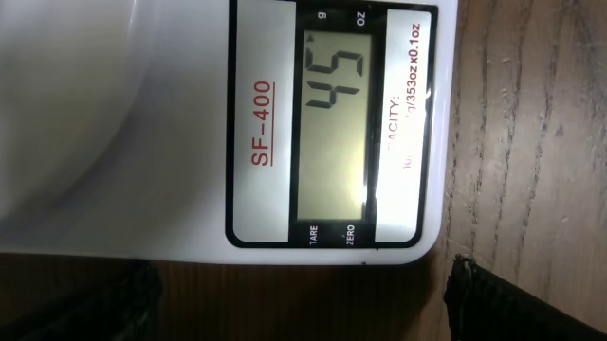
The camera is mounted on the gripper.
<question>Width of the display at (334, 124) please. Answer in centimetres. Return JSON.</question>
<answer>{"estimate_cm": 1.9}</answer>
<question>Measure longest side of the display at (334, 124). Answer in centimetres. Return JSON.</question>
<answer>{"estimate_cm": 5.3}</answer>
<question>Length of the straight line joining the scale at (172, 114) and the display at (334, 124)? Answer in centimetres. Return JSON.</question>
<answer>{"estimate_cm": 4.5}</answer>
